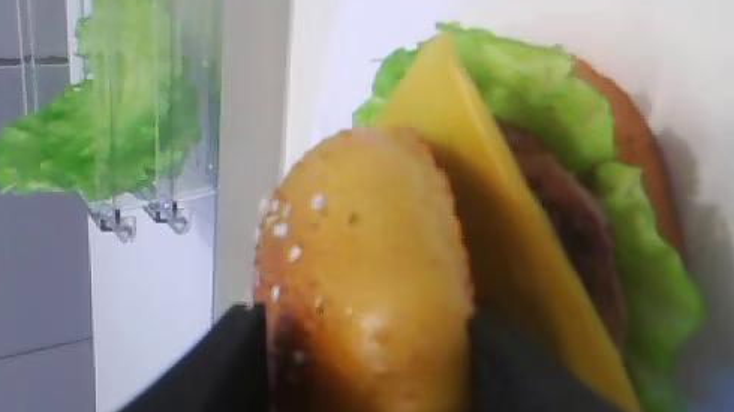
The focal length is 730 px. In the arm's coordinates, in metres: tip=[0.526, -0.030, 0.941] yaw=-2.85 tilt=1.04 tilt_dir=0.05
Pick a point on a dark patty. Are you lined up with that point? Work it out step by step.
Dark patty: pixel (580, 220)
Where the gripper would land if it went straight down: (360, 382)
Gap right in the picture ~ 0.004 m
Gap up in the picture ~ 0.024 m
Picture right, in the arm's axes = (cos(yaw), sin(yaw)) = (cos(-2.85), sin(-2.85)) = (-0.958, -0.287)
Picture up, in the arm's axes = (-sin(yaw), cos(yaw)) = (0.287, -0.958)
Move = gap right * picture right + gap up * picture up = 0.004 * (-0.958, -0.287) + 0.024 * (0.287, -0.958) = (0.003, -0.024) m
New position = tip + move = (0.526, -0.030) + (0.003, -0.024) = (0.529, -0.054) m
Distance to move = sqrt(0.003**2 + (-0.024)**2) = 0.024 m
Lined up (within 0.02 m)? 0.024 >= 0.02, so no
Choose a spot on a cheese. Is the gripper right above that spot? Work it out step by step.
Cheese: pixel (523, 273)
Where the gripper would land if it went straight down: (360, 382)
Gap right in the picture ~ 0.003 m
Gap up in the picture ~ 0.015 m
Picture right, in the arm's axes = (cos(yaw), sin(yaw)) = (cos(-2.85), sin(-2.85)) = (-0.958, -0.287)
Picture up, in the arm's axes = (-sin(yaw), cos(yaw)) = (0.287, -0.958)
Move = gap right * picture right + gap up * picture up = 0.003 * (-0.958, -0.287) + 0.015 * (0.287, -0.958) = (0.001, -0.015) m
New position = tip + move = (0.526, -0.030) + (0.001, -0.015) = (0.527, -0.045) m
Distance to move = sqrt(0.001**2 + (-0.015)**2) = 0.015 m
Lined up (within 0.02 m)? 0.015 < 0.02, so yes
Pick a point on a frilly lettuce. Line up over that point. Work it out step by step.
Frilly lettuce: pixel (526, 83)
Where the gripper would land if it went straight down: (360, 382)
Gap right in the picture ~ -0.020 m (measured parallel to the ground, though from here the point appears right of the landing spot)
Gap up in the picture ~ 0.049 m
Picture right, in the arm's axes = (cos(yaw), sin(yaw)) = (cos(-2.85), sin(-2.85)) = (-0.958, -0.287)
Picture up, in the arm's axes = (-sin(yaw), cos(yaw)) = (0.287, -0.958)
Move = gap right * picture right + gap up * picture up = -0.020 * (-0.958, -0.287) + 0.049 * (0.287, -0.958) = (0.033, -0.041) m
New position = tip + move = (0.526, -0.030) + (0.033, -0.041) = (0.559, -0.071) m
Distance to move = sqrt(0.033**2 + (-0.041)**2) = 0.053 m
Already lined up (within 0.02 m)? 0.053 >= 0.02, so no
